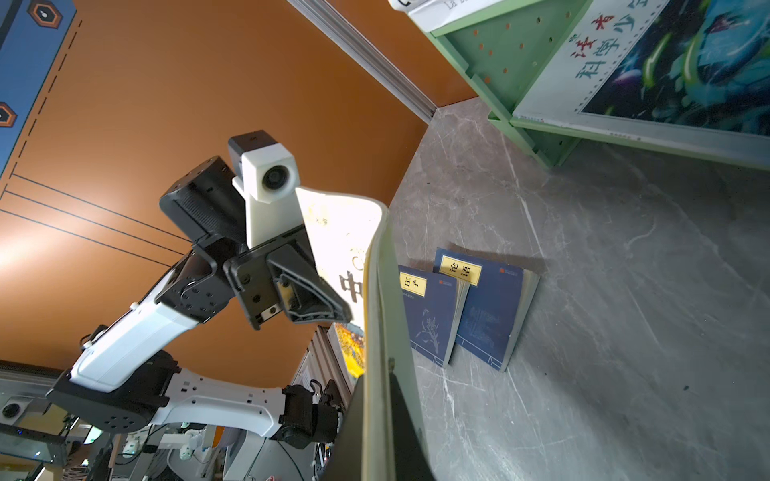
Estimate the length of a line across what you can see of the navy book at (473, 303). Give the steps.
Actual size ~ 12.9 cm
Opposite edges: (459, 344), (489, 260)
Size in the image = sqrt((489 - 459)**2 + (344 - 260)**2) = 89 px
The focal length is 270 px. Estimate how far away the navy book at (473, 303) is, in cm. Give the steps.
Distance = focal length * actual size / size in the image = 270 * 12.9 / 89 = 39.1 cm
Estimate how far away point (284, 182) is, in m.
0.203
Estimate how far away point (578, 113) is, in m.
0.265
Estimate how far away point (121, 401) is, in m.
0.364
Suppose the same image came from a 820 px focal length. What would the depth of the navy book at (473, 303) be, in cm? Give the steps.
Distance = focal length * actual size / size in the image = 820 * 12.9 / 89 = 118.9 cm
